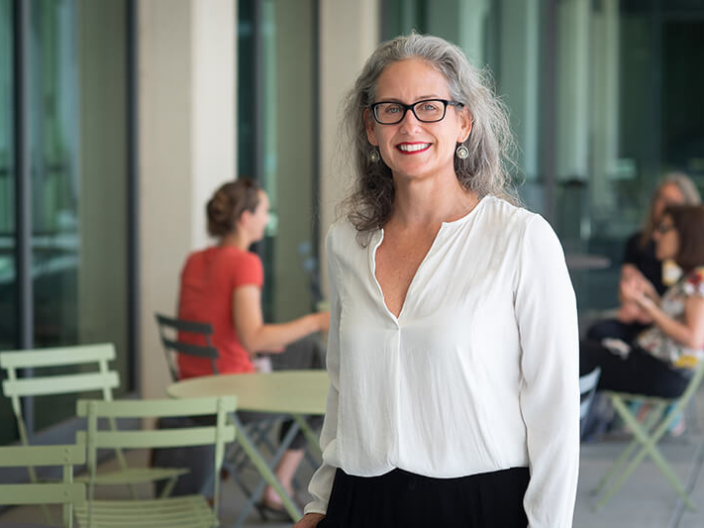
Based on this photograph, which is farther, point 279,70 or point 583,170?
point 583,170

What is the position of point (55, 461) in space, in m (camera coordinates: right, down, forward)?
(-0.69, 0.46, 2.36)

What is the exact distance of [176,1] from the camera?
6.00m

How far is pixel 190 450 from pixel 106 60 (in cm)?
268

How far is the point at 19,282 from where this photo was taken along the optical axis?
16.0 ft

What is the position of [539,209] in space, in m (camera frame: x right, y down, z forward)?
(1.89, -0.55, 10.20)

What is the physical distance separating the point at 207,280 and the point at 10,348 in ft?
3.70

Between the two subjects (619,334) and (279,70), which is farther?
(279,70)

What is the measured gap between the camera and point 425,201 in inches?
77.4

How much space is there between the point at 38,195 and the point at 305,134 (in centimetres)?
429

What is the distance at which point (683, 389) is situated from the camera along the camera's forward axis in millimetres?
4946

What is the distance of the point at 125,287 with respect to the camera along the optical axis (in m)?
6.03

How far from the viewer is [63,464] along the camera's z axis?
7.80 feet

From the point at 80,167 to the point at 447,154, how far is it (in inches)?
158

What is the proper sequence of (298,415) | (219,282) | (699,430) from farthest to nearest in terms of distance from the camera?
(699,430)
(219,282)
(298,415)

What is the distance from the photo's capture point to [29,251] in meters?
4.91

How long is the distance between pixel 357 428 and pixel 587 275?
900cm

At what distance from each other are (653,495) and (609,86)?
262 inches

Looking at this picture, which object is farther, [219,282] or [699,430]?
[699,430]

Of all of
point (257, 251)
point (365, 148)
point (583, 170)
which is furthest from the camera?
point (583, 170)

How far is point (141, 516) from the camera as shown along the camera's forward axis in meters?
3.18

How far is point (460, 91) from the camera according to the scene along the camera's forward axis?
1.92m

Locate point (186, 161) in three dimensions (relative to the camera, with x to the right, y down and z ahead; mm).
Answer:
(-979, -604, 5988)
